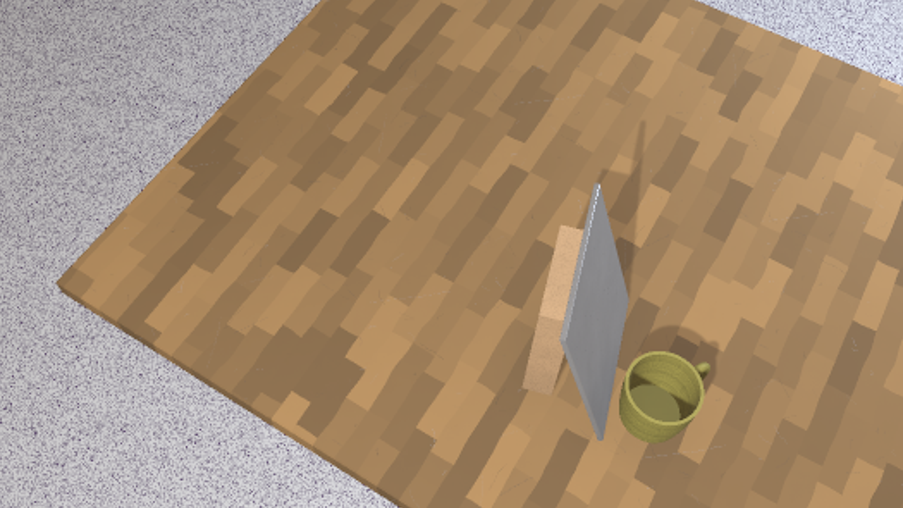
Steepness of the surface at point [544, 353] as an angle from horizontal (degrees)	90
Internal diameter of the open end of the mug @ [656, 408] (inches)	3
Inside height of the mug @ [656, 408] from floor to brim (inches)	3
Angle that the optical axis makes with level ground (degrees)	60
